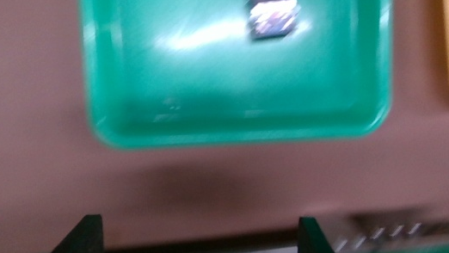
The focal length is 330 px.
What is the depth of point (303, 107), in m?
0.30
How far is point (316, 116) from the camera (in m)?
0.30
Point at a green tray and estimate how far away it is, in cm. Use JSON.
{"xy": [163, 85], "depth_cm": 29.5}
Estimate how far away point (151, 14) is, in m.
0.29
